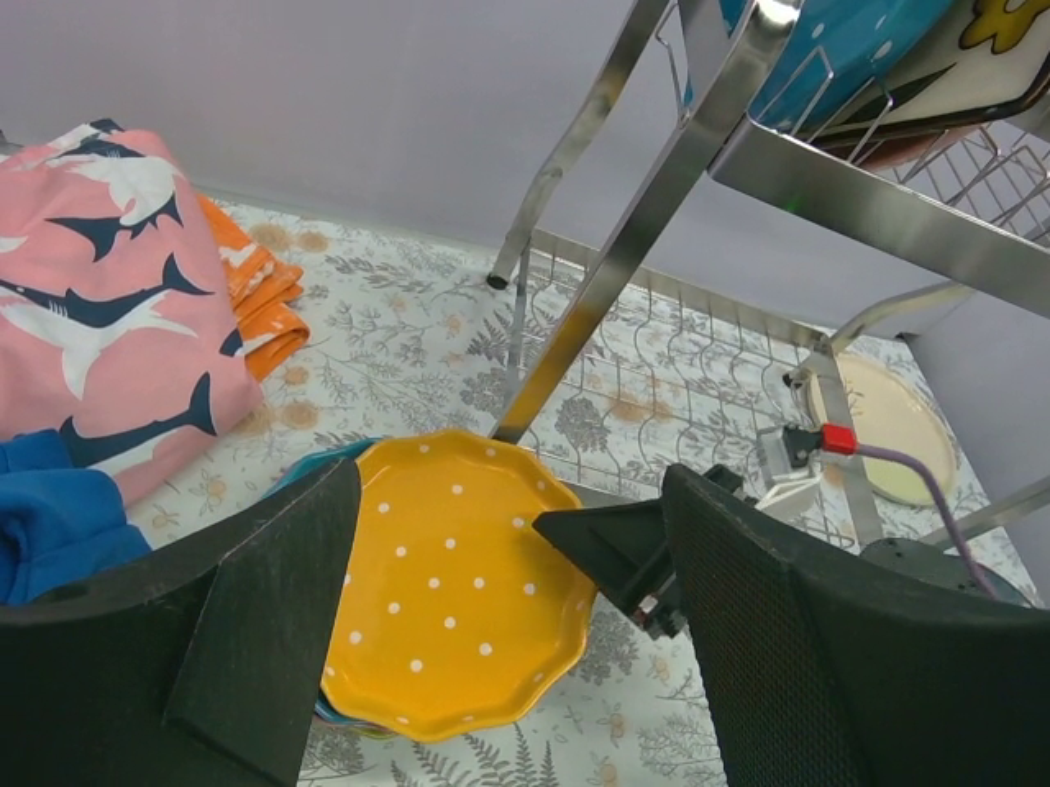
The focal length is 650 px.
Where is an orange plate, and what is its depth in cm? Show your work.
Position in the image: (465, 614)
Opposite edges: (441, 739), (490, 441)
Span in the image = sqrt((490 - 441)^2 + (739 - 441)^2) = 302 px
Physical span ≈ 18.8 cm
Distance = focal length * physical span / span in the image = 650 * 18.8 / 302 = 40.5 cm
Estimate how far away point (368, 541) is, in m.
0.414
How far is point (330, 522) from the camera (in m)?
0.129
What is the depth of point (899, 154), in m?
0.298
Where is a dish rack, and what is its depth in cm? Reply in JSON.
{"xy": [913, 205], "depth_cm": 28.3}
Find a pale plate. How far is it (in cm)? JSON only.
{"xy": [891, 413], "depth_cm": 80.2}
